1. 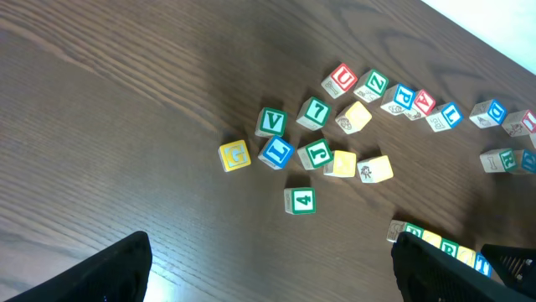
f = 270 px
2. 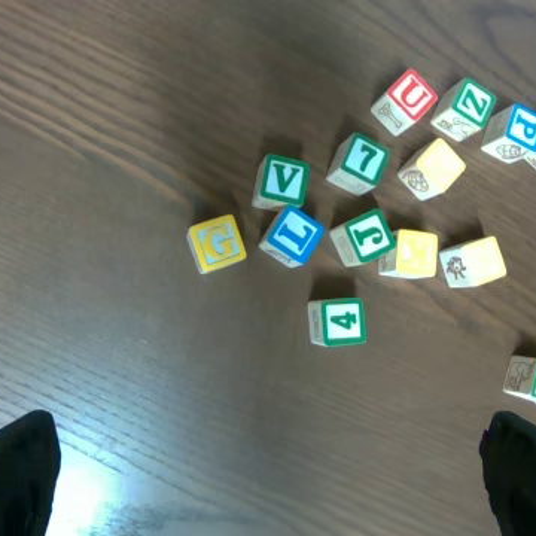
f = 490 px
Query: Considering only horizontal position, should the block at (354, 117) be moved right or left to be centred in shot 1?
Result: Left.
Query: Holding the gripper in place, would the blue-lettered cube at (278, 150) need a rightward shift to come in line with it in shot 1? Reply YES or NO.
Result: NO.
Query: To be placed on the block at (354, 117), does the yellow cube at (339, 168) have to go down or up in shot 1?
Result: Up.
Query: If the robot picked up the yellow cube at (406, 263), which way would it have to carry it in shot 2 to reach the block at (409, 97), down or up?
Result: Up.
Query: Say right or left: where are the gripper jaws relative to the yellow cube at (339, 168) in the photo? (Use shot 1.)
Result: Left.
